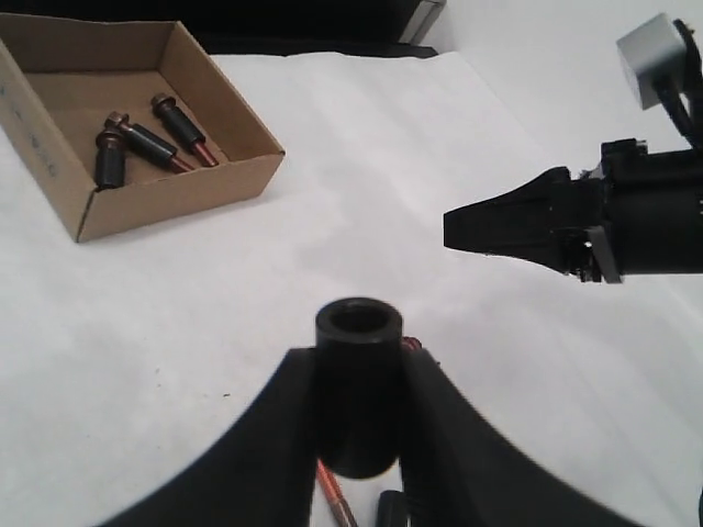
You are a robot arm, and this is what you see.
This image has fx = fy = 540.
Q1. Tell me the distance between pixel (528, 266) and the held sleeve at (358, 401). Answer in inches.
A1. 20.5 inches

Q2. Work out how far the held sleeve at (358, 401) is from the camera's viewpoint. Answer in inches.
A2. 4.1 inches

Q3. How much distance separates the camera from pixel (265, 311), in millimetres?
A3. 372 millimetres

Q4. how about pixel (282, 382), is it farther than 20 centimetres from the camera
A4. no

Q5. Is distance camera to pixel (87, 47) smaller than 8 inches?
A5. no

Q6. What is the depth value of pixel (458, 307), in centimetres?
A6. 48.2 centimetres

